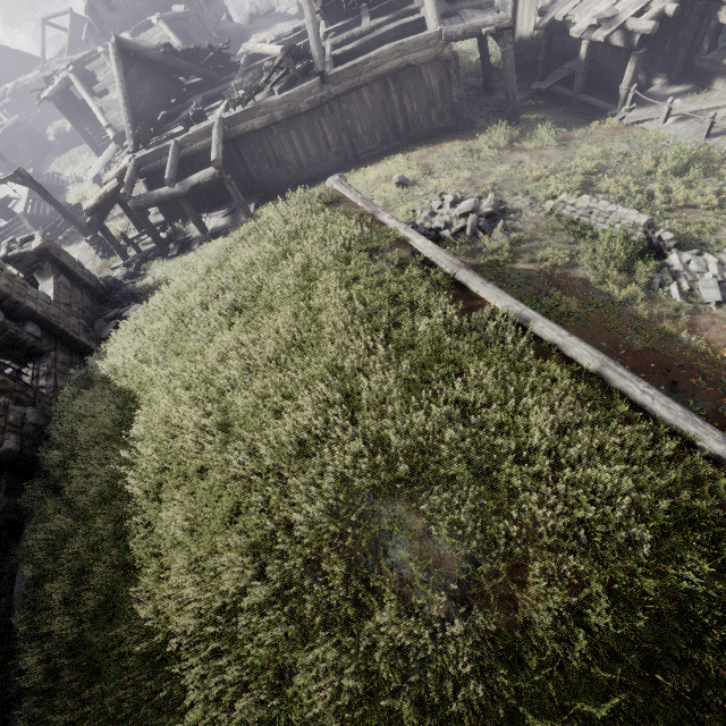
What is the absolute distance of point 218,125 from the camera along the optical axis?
48.9 ft

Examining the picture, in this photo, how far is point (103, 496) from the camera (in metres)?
4.25

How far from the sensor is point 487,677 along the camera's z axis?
98.3 inches

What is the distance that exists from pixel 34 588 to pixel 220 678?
3296 mm

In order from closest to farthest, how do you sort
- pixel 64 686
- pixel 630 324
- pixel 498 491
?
pixel 498 491 < pixel 64 686 < pixel 630 324

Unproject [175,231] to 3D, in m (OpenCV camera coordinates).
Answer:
(-9.02, -6.29, 17.44)

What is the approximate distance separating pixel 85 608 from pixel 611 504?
4.89 metres

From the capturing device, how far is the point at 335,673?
2.68m

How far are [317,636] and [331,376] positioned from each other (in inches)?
87.5

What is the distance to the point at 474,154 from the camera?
1422 centimetres

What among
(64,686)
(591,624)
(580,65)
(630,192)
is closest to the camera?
(591,624)

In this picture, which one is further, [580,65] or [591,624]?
[580,65]

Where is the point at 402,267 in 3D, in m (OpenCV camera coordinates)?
(0.55, -1.34, 5.09)

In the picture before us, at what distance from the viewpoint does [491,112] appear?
16.8m

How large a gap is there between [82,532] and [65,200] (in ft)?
105

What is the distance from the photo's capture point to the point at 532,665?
2502mm

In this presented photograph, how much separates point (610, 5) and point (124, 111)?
19821 mm

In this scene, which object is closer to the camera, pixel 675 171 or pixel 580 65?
pixel 675 171

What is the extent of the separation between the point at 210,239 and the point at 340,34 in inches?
440

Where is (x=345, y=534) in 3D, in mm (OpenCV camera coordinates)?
(-152, 1482, 3131)

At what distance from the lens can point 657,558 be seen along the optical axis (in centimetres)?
253

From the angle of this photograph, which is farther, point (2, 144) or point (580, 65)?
point (2, 144)

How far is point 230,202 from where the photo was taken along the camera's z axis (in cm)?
1738
